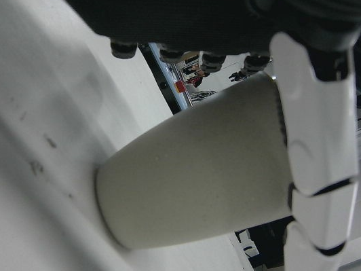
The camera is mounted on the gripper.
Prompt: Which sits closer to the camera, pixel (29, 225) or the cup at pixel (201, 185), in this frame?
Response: pixel (29, 225)

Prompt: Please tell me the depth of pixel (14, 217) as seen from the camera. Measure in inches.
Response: 4

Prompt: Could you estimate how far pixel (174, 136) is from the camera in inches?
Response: 6

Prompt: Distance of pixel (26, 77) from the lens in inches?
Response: 6

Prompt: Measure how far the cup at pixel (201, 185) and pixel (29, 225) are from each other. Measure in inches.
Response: 3

